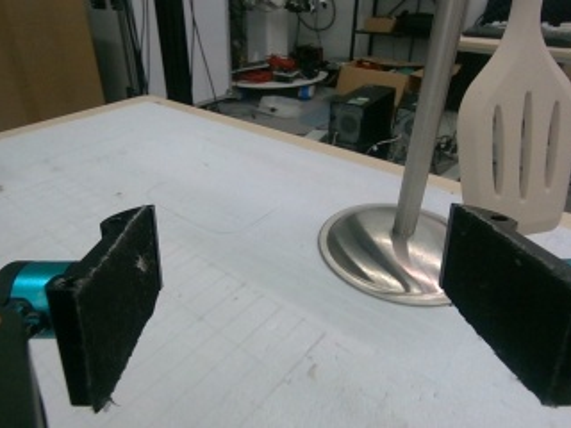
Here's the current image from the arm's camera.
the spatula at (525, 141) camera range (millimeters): 178
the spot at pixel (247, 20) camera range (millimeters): 3051
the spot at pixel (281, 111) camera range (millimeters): 2695
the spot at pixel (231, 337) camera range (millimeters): 268
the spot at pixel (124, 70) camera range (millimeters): 2083
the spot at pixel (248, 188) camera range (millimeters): 454
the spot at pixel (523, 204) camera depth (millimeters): 180
